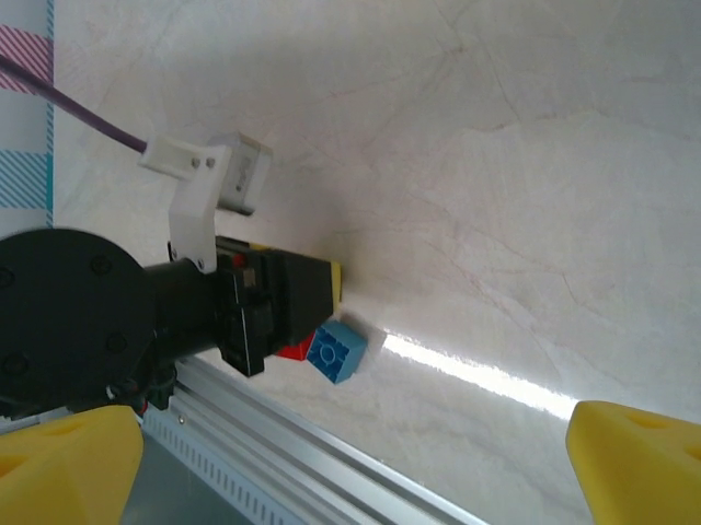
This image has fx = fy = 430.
Query: What's the range from the camera to the spot at pixel x=616, y=463? (Unit: cm)
Result: Roughly 7.8 cm.
Query: What's the range from the camera to the spot at pixel x=520, y=218? (Unit: cm)
Result: Roughly 24.0 cm.
Query: What's the range from the camera to the spot at pixel x=444, y=175? (Unit: cm)
Result: Roughly 26.6 cm.
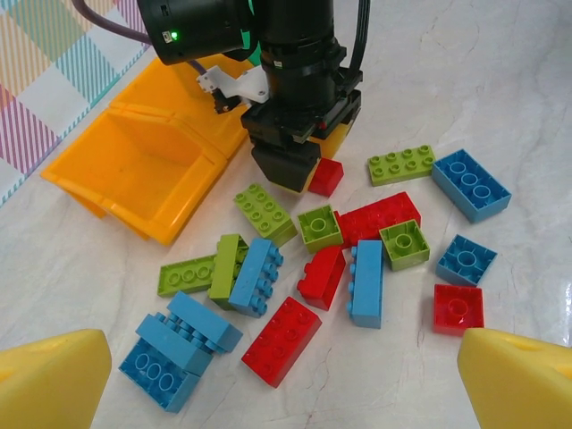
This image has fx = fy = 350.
Query: What's the range from the camera to the spot at pixel x=349, y=298? (Unit: cm)
Result: Roughly 29.7 cm.
Query: What's the range from the camera to the spot at pixel x=397, y=180? (Unit: cm)
Result: Roughly 34.7 cm.
Query: What's the range from the camera to the spot at pixel x=570, y=242? (Unit: cm)
Result: Roughly 27.2 cm.
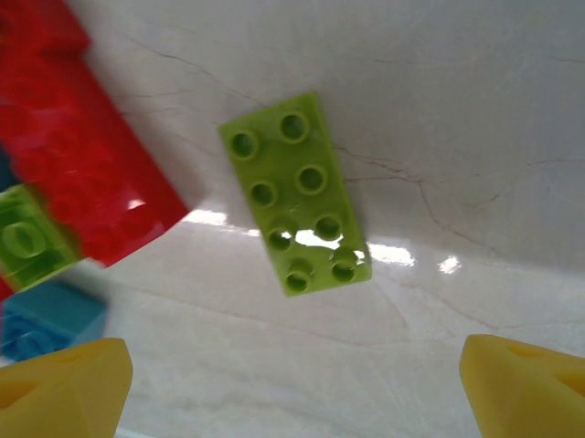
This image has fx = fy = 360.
Query: What's the range from the camera to the spot at pixel x=167, y=267? (Unit: cm)
Result: Roughly 14.5 cm.
Query: What's the range from the camera to the spot at pixel x=41, y=370? (Unit: cm)
Result: Roughly 7.3 cm.
Query: What's the range from the camera to the spot at pixel x=144, y=367? (Unit: cm)
Result: Roughly 16.9 cm.
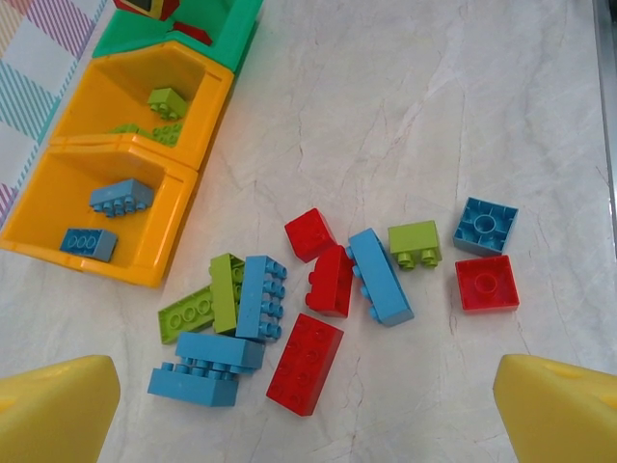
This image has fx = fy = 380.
Query: What's the range from the camera to the spot at pixel x=549, y=125? (Unit: cm)
Result: Roughly 27.6 cm.
Query: What's the range from the camera to the spot at pixel x=142, y=251? (Unit: cm)
Result: Roughly 33.9 cm.
Query: What's the range from the camera to the spot at pixel x=66, y=312? (Unit: cm)
Result: Roughly 41.7 cm.
